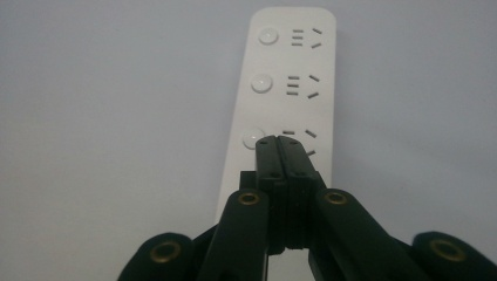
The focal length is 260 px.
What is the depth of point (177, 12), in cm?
26.9
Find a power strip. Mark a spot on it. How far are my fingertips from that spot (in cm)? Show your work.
Where the fingertips would meet: at (268, 155), depth: about 11.2 cm
Power strip: at (284, 107), depth: about 18.4 cm
Forward = object depth - fingertip depth = 18.4 - 11.2 = 7.2 cm
Right of the fingertips: about 1.7 cm
Down from the fingertips: about -3.0 cm
Distance = sqrt(forward^2 + right^2 + down^2) = sqrt(7.2^2 + 1.7^2 + (-3.0)^2) = 8.0 cm
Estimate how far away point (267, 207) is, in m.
0.067
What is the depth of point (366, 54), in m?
0.222
